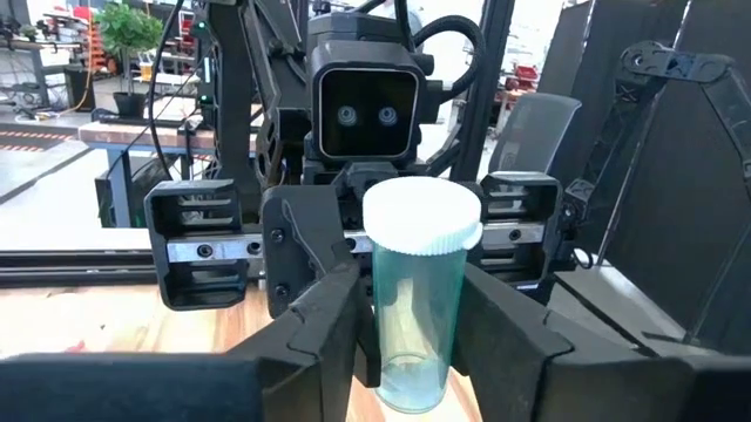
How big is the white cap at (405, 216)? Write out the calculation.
Real size ≈ 2.8 cm
Edge pixels: (364, 216), (479, 216)
Size in pixels = 479 − 364 = 115 px
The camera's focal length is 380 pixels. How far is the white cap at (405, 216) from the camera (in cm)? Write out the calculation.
Distance from the camera = focal length × real size / size in pixels = 380 × 2.8 / 115 = 9.3 cm
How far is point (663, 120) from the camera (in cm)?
231.7
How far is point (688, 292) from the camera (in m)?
2.13
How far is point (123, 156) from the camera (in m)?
1.39
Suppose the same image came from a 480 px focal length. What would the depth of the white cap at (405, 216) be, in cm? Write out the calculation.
Distance from the camera = focal length × real size / size in pixels = 480 × 2.8 / 115 = 11.7 cm
